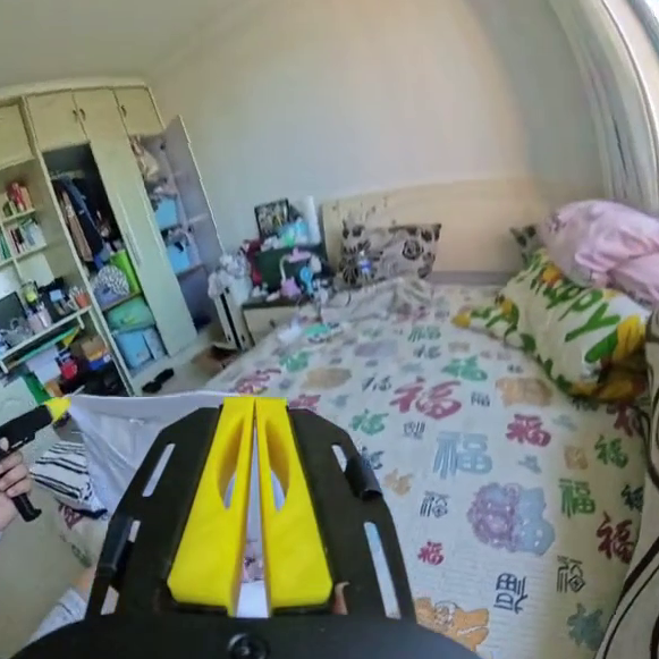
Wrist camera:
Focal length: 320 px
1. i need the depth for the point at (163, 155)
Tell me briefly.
About 11.7 ft from the camera.
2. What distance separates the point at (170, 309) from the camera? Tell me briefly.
About 11.8 ft.
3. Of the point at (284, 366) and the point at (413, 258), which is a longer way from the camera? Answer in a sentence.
That would be the point at (413, 258).
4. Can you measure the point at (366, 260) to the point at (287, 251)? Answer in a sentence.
They're about 2.5 ft apart.
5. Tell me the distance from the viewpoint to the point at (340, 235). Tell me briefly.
About 10.0 ft.
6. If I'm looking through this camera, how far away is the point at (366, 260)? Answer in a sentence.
I'd say 8.9 ft.
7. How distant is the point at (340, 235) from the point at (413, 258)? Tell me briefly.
Approximately 2.5 ft.
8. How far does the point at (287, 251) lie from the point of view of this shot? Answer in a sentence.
The point at (287, 251) sits about 9.8 ft away.
